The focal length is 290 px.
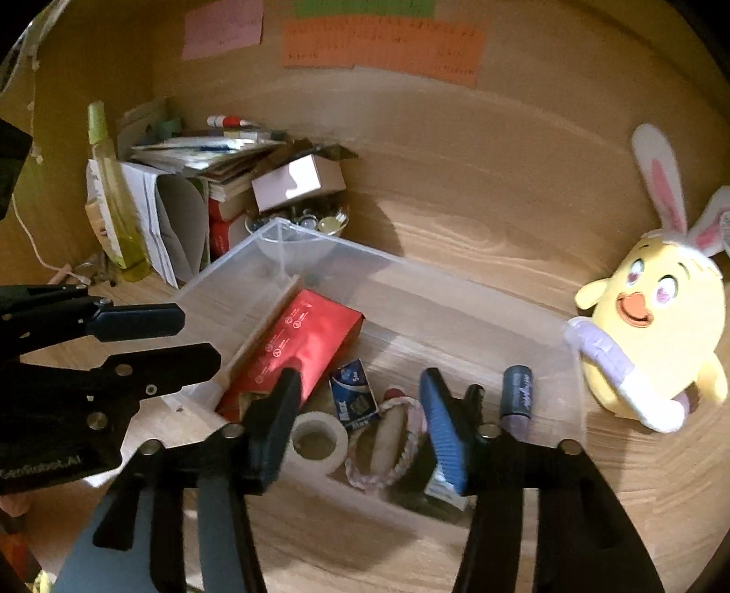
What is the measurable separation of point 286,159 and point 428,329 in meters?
0.200

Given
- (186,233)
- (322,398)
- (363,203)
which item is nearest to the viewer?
(322,398)

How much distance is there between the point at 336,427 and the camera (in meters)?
0.157

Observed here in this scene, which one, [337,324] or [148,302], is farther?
[148,302]

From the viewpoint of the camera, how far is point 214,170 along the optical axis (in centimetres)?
21.8

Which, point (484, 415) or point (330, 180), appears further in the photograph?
point (330, 180)

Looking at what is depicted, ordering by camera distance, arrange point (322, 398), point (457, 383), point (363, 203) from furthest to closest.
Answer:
point (363, 203) → point (457, 383) → point (322, 398)

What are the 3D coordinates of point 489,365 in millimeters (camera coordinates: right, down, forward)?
(110, 60, 232)

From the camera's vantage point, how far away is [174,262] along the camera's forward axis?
241 mm

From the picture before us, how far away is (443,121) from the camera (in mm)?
235

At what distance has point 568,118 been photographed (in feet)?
0.596

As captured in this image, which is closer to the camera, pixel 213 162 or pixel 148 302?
pixel 213 162

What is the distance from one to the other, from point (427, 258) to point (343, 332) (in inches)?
6.54

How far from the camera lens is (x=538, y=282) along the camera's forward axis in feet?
0.972

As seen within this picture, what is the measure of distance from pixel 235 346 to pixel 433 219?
23.5cm

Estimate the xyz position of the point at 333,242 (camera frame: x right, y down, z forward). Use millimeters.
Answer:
(-24, -42, 219)

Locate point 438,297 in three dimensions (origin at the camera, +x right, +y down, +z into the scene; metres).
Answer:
(0.055, 0.001, 0.212)

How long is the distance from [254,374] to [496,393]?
0.634 feet

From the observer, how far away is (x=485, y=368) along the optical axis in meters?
0.234

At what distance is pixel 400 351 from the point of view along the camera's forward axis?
9.49 inches

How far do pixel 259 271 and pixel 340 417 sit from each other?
5.21 inches

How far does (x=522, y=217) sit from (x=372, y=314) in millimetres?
188

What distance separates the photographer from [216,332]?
19.2 centimetres
